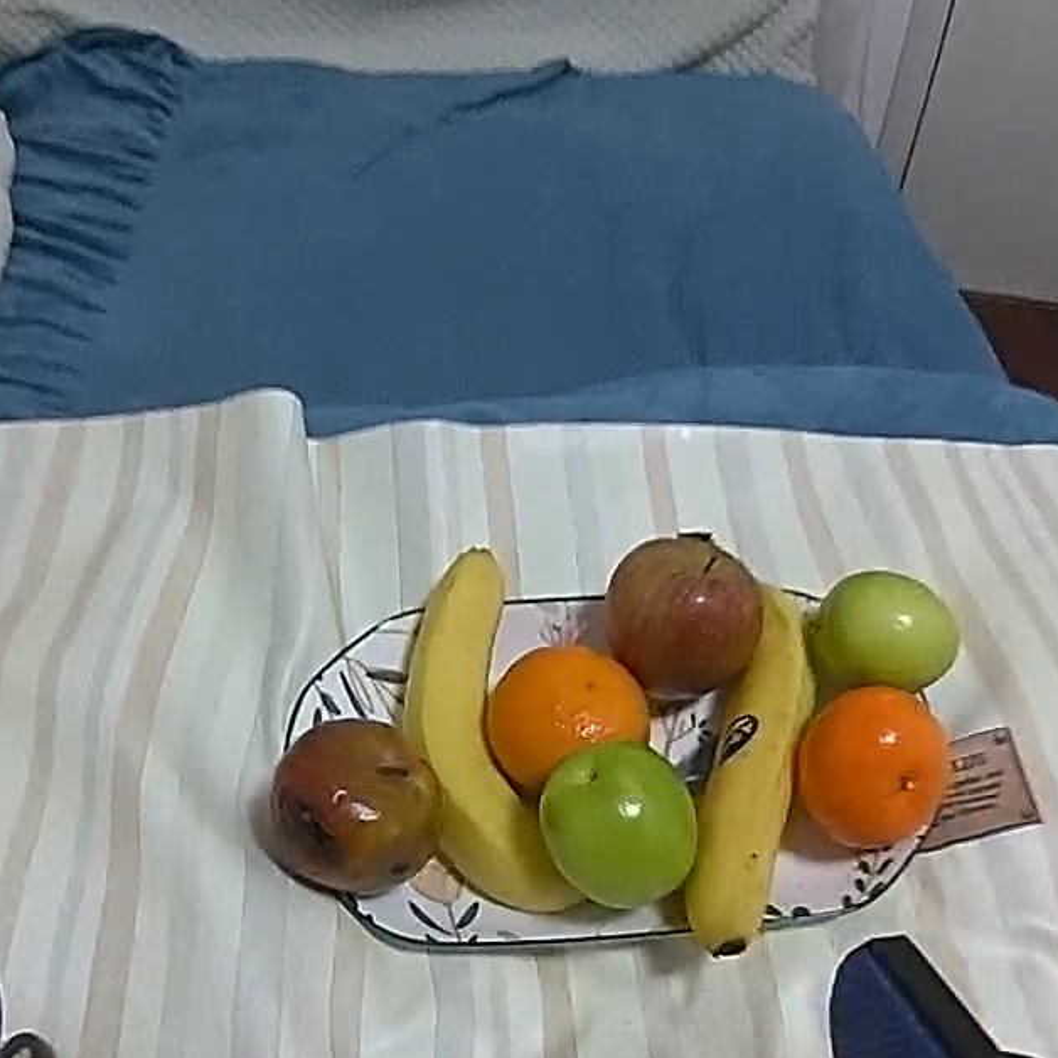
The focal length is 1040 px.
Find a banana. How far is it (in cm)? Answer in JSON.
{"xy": [491, 836], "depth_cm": 36.9}
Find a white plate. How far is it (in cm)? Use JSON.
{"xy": [819, 881], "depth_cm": 36.5}
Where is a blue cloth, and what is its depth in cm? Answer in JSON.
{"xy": [322, 235], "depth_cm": 111.6}
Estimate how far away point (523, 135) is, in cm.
124.3
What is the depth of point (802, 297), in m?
1.047
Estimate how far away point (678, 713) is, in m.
0.424
